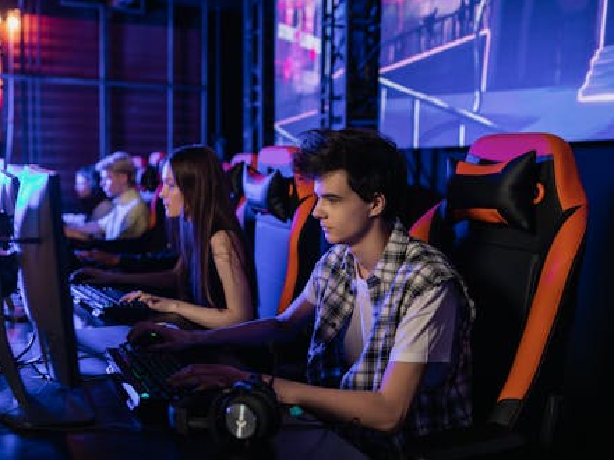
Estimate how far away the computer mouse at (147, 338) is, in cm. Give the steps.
Opposite edges: (132, 343), (160, 336)
True size across the view: about 6.3 cm
Apparent size = sqrt((160 - 132)^2 + (343 - 336)^2) = 29 px
Focal length: about 700 px
Distance from the camera = focal length * true size / apparent size = 700 * 6.3 / 29 = 152.1 cm
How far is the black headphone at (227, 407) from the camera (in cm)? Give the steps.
Opposite edges: (174, 427), (276, 395)
True size across the view: about 14.9 cm
Apparent size = sqrt((276 - 174)^2 + (427 - 395)^2) = 107 px
Distance from the camera = focal length * true size / apparent size = 700 * 14.9 / 107 = 97.5 cm
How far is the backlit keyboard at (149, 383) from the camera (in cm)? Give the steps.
Opposite edges: (108, 365), (184, 365)
True size across the view: about 13.5 cm
Apparent size = 184 - 108 = 76 px
Distance from the camera = focal length * true size / apparent size = 700 * 13.5 / 76 = 124.3 cm
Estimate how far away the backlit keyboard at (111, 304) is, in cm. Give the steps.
Opposite edges: (73, 304), (154, 312)
True size across the view: about 21.7 cm
Apparent size = sqrt((154 - 73)^2 + (312 - 304)^2) = 81 px
Distance from the camera = focal length * true size / apparent size = 700 * 21.7 / 81 = 187.5 cm
